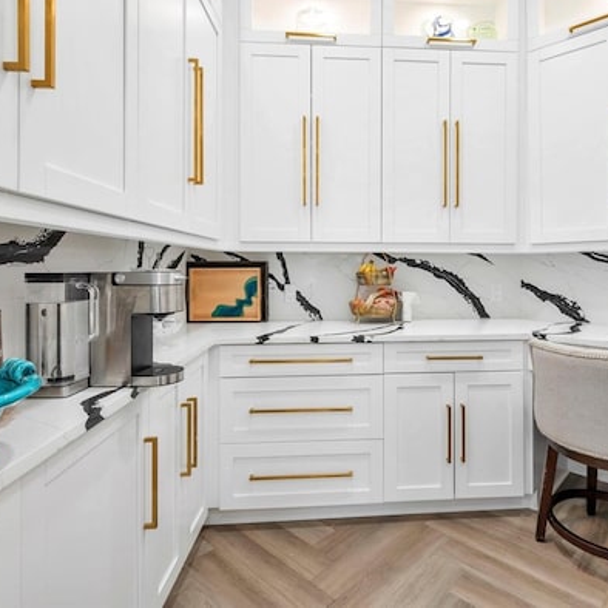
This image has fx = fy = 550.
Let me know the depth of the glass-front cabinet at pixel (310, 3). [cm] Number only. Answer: 292
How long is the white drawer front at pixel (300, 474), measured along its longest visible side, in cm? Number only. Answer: 73
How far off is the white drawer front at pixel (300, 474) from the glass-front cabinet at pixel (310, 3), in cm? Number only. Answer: 238
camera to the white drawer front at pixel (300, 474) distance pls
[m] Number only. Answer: 2.50
